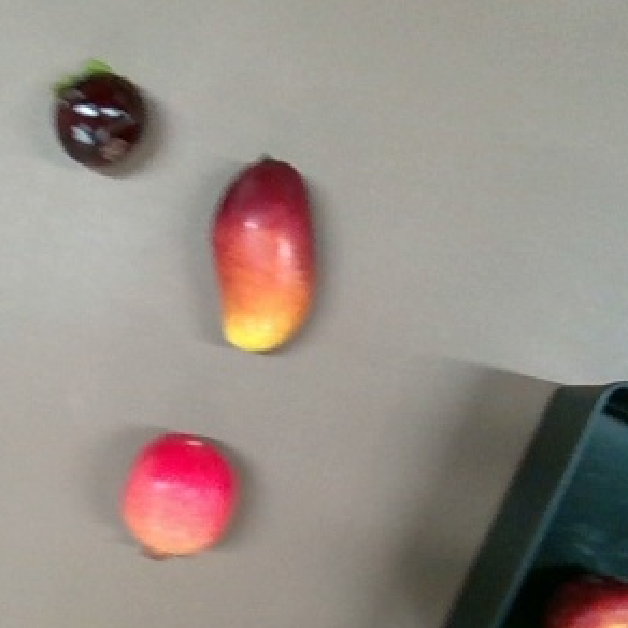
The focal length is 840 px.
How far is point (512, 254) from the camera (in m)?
0.564
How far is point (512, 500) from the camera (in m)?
0.566
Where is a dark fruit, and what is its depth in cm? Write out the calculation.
Pixel: (100, 108)
Opposite edges: (71, 79), (127, 154)
Span in the image = √((127 - 71)² + (154 - 79)²) = 94 px
Actual span ≈ 5.7 cm
Distance from the camera = focal length × actual span / span in the image = 840 × 5.7 / 94 = 50.9 cm
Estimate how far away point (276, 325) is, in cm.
53.5
